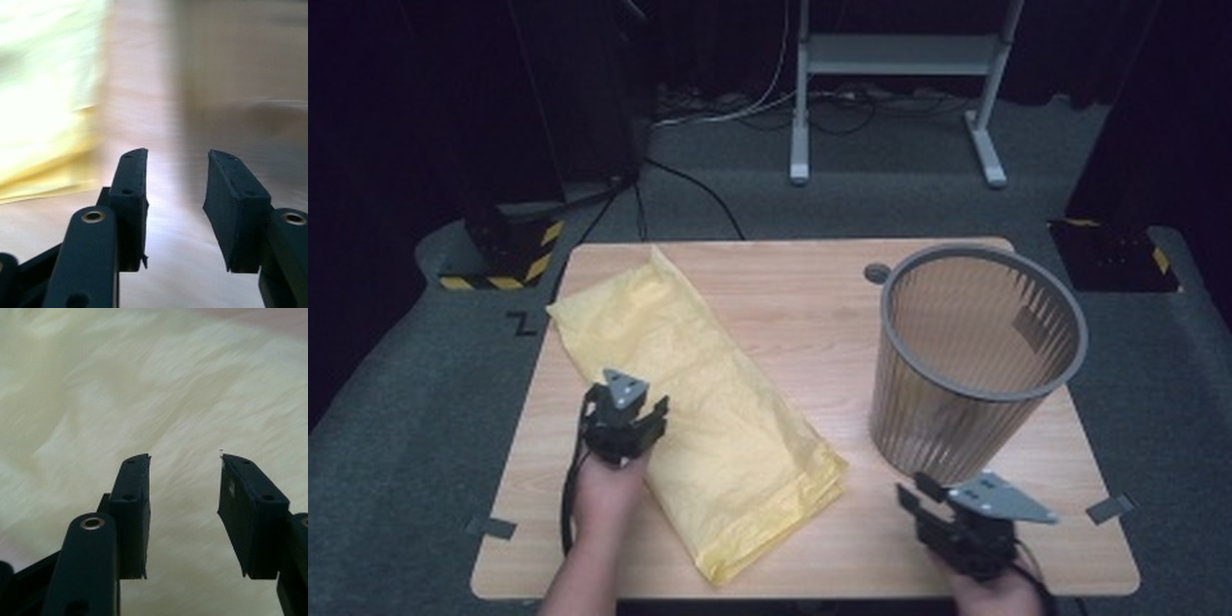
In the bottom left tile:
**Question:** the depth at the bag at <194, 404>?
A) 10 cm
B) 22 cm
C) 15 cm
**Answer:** B) 22 cm

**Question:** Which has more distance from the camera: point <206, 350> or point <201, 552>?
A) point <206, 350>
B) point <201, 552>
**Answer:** A) point <206, 350>

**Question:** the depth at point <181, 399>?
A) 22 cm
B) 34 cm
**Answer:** A) 22 cm

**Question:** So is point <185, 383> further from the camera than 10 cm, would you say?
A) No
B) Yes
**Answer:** B) Yes

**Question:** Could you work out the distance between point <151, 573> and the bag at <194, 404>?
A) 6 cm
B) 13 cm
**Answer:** B) 13 cm

